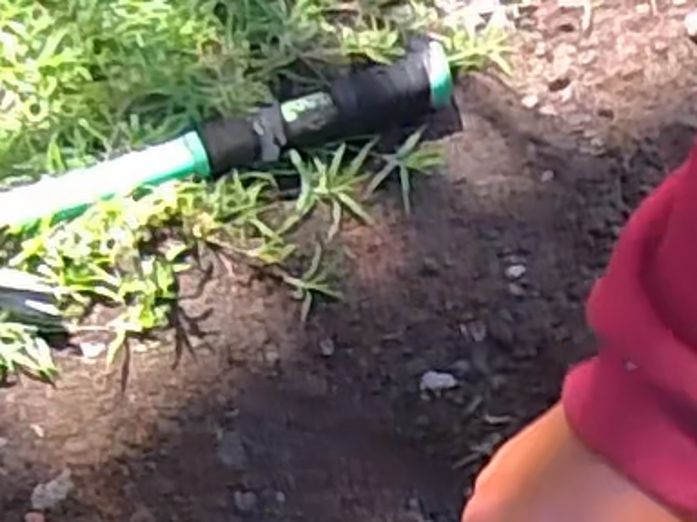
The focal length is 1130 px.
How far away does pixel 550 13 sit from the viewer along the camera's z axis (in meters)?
0.734

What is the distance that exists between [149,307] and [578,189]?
0.833 feet

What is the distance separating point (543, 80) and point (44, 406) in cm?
35.9

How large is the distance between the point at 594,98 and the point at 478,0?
4.11 inches

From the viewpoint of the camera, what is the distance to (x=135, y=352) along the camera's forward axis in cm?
57.0

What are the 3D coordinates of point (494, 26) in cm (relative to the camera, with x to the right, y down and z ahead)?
(9.2, -14.8, 72.4)

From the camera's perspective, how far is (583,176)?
25.98 inches

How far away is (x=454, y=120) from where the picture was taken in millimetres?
669

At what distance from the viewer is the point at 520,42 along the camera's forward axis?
2.357 ft

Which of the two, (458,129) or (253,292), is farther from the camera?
(458,129)

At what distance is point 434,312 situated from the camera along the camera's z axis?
1.963 feet

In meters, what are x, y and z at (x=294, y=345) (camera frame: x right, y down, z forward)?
(-0.028, 0.044, 0.583)

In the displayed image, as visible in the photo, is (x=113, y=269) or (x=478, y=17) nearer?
(x=113, y=269)

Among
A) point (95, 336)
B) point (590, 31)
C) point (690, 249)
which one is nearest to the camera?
point (690, 249)

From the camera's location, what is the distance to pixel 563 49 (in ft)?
2.351

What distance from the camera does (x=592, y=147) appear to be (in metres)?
0.669

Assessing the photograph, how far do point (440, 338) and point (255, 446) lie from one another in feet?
0.371

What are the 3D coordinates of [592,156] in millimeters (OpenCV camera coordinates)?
(142, -60, 667)

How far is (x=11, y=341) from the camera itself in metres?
0.558

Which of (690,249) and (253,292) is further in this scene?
(253,292)

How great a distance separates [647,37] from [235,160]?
0.953 ft

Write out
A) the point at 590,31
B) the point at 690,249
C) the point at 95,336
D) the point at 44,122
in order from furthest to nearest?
the point at 590,31 > the point at 44,122 > the point at 95,336 > the point at 690,249

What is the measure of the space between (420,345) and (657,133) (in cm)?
21.1
